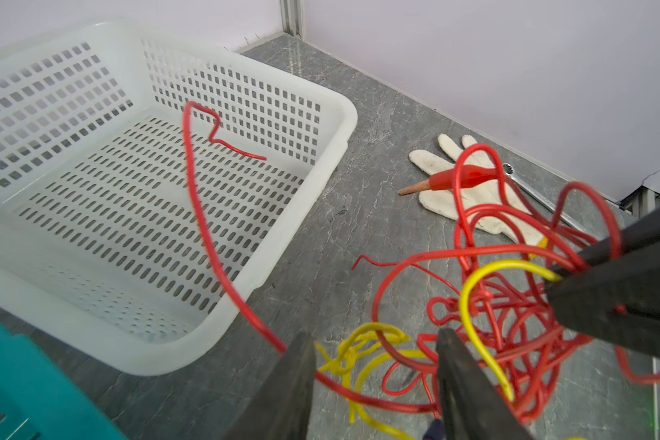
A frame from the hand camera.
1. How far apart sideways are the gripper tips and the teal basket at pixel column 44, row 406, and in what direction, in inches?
6.0 in left to line up with the teal basket at pixel column 44, row 406.
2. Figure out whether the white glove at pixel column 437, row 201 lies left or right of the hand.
Right, I think.
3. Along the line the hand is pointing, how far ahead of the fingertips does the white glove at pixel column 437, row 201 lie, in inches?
Approximately 10.0 in.
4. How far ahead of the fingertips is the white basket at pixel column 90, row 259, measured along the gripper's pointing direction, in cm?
Around 15.0 cm forward.
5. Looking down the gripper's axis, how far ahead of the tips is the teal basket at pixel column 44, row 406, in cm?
Around 1.4 cm to go.
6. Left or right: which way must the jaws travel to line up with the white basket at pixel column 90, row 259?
My answer: left.
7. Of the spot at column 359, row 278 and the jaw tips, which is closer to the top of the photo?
The spot at column 359, row 278 is nearer the top of the photo than the jaw tips.
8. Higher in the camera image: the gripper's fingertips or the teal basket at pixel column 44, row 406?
In the camera image, the gripper's fingertips appear higher than the teal basket at pixel column 44, row 406.
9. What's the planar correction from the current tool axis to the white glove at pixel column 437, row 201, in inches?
The sideways and vertical offset from the gripper's axis to the white glove at pixel column 437, row 201 is 3.6 in right and 3.4 in down.
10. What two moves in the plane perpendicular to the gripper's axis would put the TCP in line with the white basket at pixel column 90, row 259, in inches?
Aligning the claw with the white basket at pixel column 90, row 259 in the gripper's own frame takes 10.4 in left and 3.4 in down.
